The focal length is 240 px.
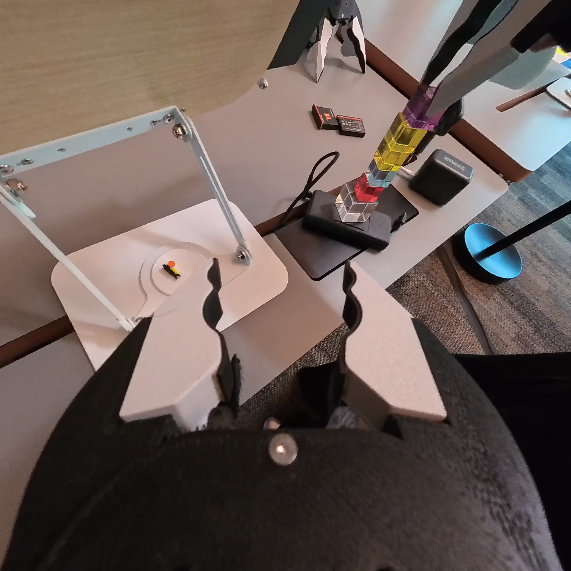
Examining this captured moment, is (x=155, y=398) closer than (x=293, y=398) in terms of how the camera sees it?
Yes

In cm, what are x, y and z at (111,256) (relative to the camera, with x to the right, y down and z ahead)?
(-20.0, -3.4, 27.6)

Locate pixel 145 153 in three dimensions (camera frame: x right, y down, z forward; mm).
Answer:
(-206, -195, 353)

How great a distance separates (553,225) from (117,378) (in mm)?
2631

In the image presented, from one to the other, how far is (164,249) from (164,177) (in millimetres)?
123

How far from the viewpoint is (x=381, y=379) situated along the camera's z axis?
0.224 feet

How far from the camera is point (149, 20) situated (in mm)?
134

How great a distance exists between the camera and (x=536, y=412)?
27.8cm

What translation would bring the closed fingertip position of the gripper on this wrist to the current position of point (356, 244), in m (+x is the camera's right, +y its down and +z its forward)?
(0.108, -0.047, 0.212)

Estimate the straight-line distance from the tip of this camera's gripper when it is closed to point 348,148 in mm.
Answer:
411

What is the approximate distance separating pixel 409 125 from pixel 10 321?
42.7 cm

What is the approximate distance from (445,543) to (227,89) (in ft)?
1.010

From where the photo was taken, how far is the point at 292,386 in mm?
925

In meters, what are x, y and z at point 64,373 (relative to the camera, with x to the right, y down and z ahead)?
(-0.208, 0.082, 0.225)

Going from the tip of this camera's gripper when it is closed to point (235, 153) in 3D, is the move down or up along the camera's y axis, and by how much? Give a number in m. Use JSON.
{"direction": "up", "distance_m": 0.201}

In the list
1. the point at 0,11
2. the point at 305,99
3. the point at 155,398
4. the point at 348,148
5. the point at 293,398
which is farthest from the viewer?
the point at 293,398

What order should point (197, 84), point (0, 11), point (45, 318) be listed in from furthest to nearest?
point (45, 318) > point (197, 84) > point (0, 11)

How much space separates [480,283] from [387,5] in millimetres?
1308

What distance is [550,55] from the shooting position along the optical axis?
170 mm

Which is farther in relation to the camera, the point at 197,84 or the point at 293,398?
the point at 293,398

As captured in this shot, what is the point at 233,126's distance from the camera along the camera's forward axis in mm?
417

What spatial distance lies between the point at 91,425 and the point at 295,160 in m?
0.439

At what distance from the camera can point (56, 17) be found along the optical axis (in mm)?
110

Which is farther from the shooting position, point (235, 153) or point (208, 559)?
point (235, 153)

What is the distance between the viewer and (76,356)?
0.764 ft

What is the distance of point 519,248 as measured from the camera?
1549 millimetres

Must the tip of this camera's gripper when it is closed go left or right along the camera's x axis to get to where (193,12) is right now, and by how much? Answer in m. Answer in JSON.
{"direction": "left", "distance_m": 0.056}
